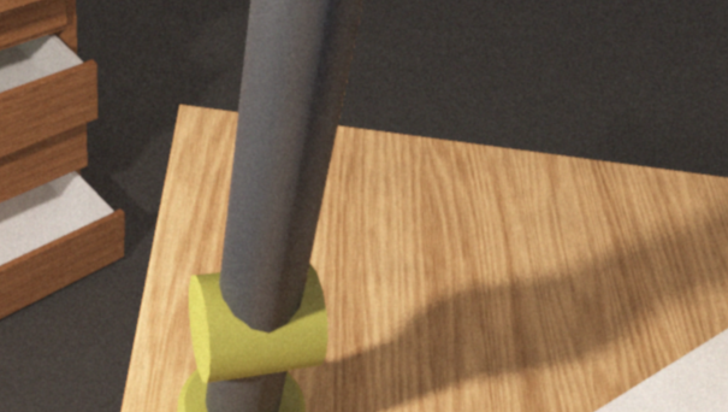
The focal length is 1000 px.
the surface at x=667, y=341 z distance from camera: 81.8 cm
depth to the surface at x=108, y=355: 166.5 cm
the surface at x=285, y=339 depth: 57.9 cm
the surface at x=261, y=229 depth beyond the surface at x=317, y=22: 8.9 cm
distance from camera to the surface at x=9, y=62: 169.5 cm
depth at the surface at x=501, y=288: 82.6 cm
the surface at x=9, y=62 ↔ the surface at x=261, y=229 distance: 132.1 cm
